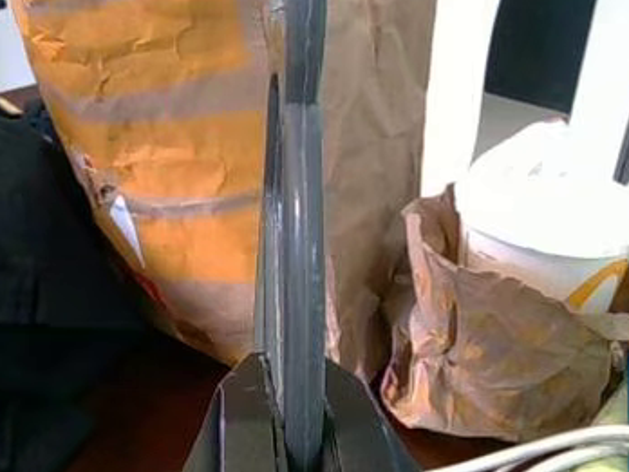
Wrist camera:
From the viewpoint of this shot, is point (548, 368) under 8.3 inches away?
no

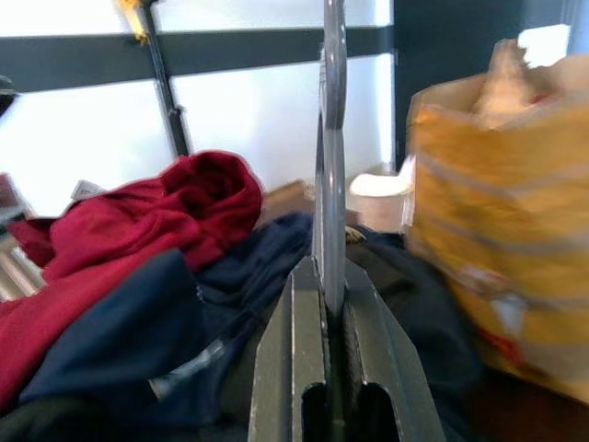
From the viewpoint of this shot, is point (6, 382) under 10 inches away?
yes

